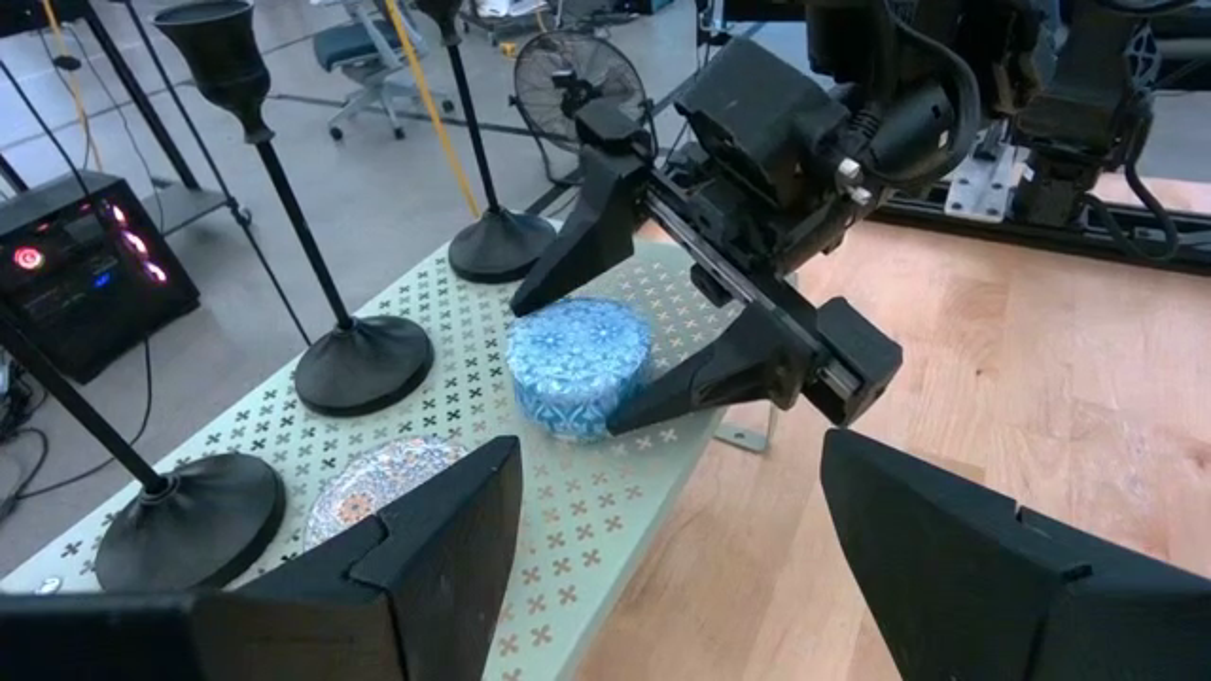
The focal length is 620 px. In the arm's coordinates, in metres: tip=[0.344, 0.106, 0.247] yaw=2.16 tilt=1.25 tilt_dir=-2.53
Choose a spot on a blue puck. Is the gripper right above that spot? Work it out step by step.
Blue puck: at (578, 366)
Spot straight below the gripper: below the image
Offset right in the image ≈ -0.029 m
Offset up in the image ≈ 0.113 m
Image right, in the arm's axes = (cos(yaw), sin(yaw)) = (cos(2.16), sin(2.16)) = (-0.556, 0.831)
Image up, in the arm's axes = (-sin(yaw), cos(yaw)) = (-0.831, -0.556)
Move = offset right × image right + offset up × image up = -0.029 × (-0.556, 0.831) + 0.113 × (-0.831, -0.556) = (-0.078, -0.087) m
Goal = tip + move = (0.344, 0.106) + (-0.078, -0.087) = (0.266, 0.019) m
Length of the move = √((-0.078)² + (-0.087)²) = 0.117 m
Lined up (within 0.02 m)? 0.117 ≥ 0.02, so no
